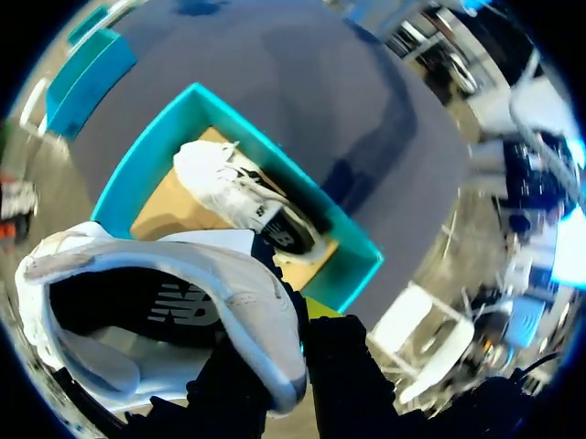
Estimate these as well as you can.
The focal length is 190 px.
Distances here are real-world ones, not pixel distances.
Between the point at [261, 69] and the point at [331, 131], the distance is 22.6 cm.
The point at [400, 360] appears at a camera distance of 76.8 cm.
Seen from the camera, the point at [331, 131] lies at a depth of 37.2 cm.
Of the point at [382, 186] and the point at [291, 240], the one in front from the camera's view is the point at [291, 240].
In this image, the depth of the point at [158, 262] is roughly 8.0 cm.
